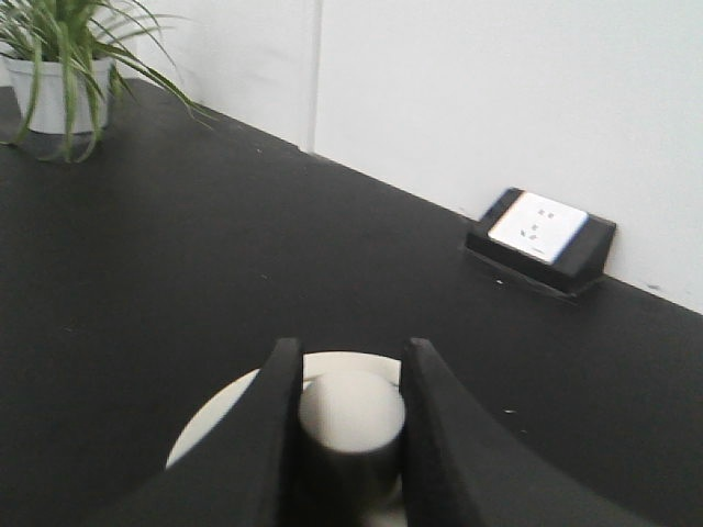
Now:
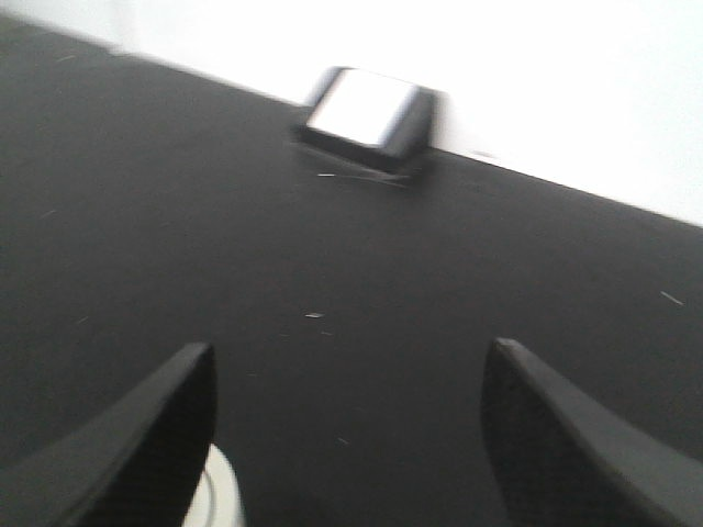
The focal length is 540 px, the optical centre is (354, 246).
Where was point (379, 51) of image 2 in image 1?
[558, 180]
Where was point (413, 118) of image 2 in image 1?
[588, 243]
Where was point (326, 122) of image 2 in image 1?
[503, 235]
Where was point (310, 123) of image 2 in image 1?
[490, 234]
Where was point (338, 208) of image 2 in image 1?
[516, 314]
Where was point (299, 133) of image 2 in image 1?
[476, 242]
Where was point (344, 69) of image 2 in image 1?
[522, 191]
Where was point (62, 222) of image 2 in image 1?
[276, 287]
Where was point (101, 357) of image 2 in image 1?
hidden
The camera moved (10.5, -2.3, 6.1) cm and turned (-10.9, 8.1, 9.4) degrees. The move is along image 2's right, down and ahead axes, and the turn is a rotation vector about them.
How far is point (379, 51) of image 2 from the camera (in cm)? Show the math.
In image 1: (558, 180)
Lens distortion: small
Without the rotation = (558, 180) rotated by (10.9, -8.1, -9.4) degrees = (460, 50)
Disparity in x = 460 - 379 = 81 px
Pixels from centre = 460 - 354 = 106 px
Depth = (focal length · move right - pixels from centre · move ahead) / disparity = (540 · 10.5 - 106 · 6.1) / 81 = (5670 - 646.6) / 81 = 5023.4 / 81 = 62.0 cm
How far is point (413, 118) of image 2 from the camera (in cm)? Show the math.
In image 1: (588, 243)
Lens distortion: small
Without the rotation = (588, 243) rotated by (10.9, -8.1, -9.4) degrees = (495, 110)
Disparity in x = 495 - 413 = 82 px
Pixels from centre = 495 - 354 = 141 px
Depth = (focal length · move right - pixels from centre · move ahead) / disparity = (540 · 10.5 - 141 · 6.1) / 82 = (5670 - 860.1) / 82 = 4809.9 / 82 = 58.7 cm
